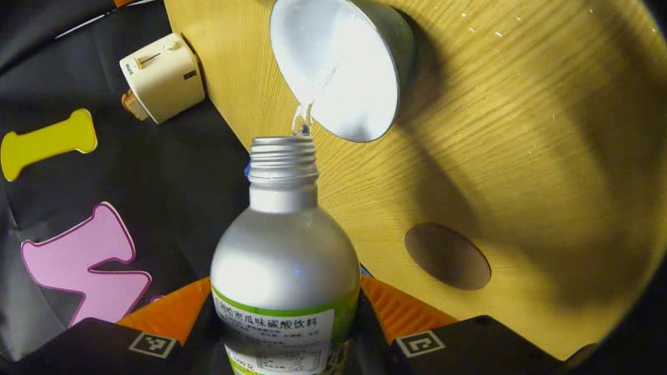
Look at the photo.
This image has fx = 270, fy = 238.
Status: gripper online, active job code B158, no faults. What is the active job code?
B158
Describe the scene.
A gripper with orange pads holds a silver bottle with a green and white label, its mouth close to a cup with a white interior. Behind them is a yellowish wood-grain surface. To the left, a small cream toy toaster and flat yellow and pink shapes lie on a dark surface.
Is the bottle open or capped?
The bottle is open, with no cap on its threaded neck.
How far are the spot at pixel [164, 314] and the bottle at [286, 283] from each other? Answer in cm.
5.8 cm.
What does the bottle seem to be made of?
It seems to be made of silvery metal, probably aluminium.
